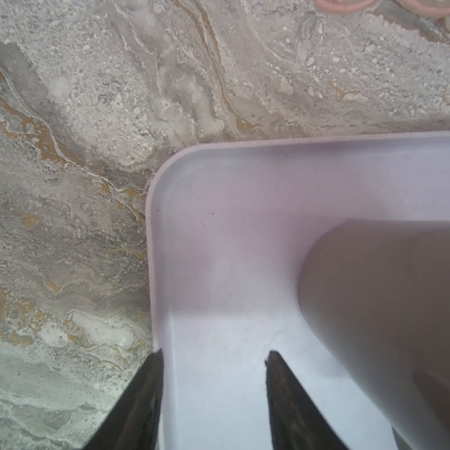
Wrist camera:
(1) Is it an upward or downward move in the gripper's image to point at the lavender tray located at (154, 233)? Answer in JSON.
Solution: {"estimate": "up"}
(2) How much do the fingers need to go left or right to get in line with the lavender tray located at (154, 233) in mm? Answer in JSON. Positive means right.
Solution: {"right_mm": -32}
(3) What distance along the pointing axis separates the jaws from the lavender tray located at (154, 233) in mm? Answer in JSON.
Solution: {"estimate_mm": 61}
